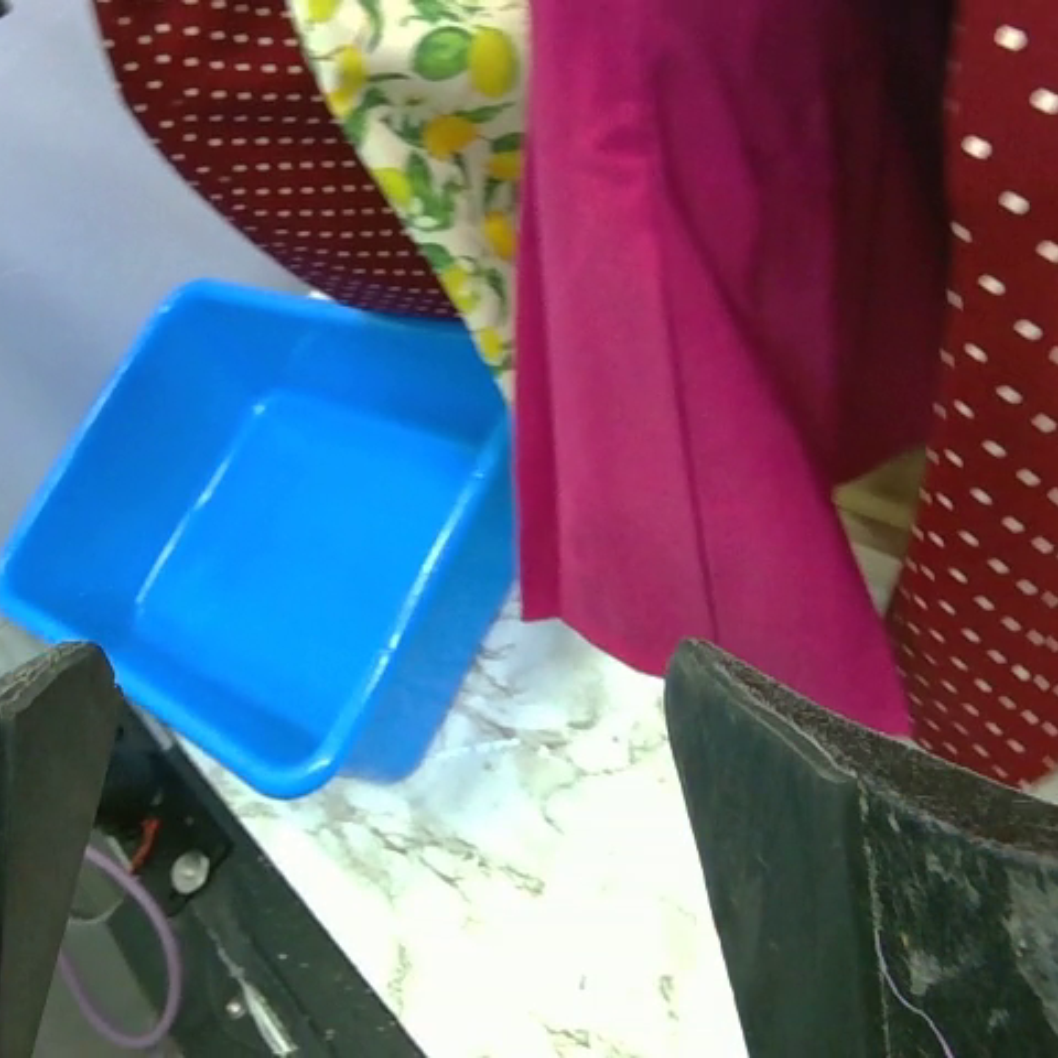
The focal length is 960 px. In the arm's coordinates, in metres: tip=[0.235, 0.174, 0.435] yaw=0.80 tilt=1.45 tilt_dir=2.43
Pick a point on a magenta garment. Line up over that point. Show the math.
Magenta garment: at (735, 221)
Going straight down, the gripper lands at: (824, 976)
Error right in the picture: about 0.062 m (measured in the arm's xy plane; from this camera angle, the point appears left of the landing spot)
Error up in the picture: about 0.151 m
Picture right, in the arm's axes = (cos(yaw), sin(yaw)) = (cos(0.80), sin(0.80)) = (0.697, 0.717)
Picture up, in the arm's axes = (-sin(yaw), cos(yaw)) = (-0.717, 0.697)
Move = error right * picture right + error up * picture up = 0.062 * (0.697, 0.717) + 0.151 * (-0.717, 0.697) = (-0.065, 0.150) m
Goal = tip + move = (0.235, 0.174) + (-0.065, 0.150) = (0.170, 0.324) m
Length of the move = sqrt((-0.065)^2 + 0.150^2) = 0.163 m
Lined up to begin with (within 0.02 m)? 0.163 >= 0.02, so no
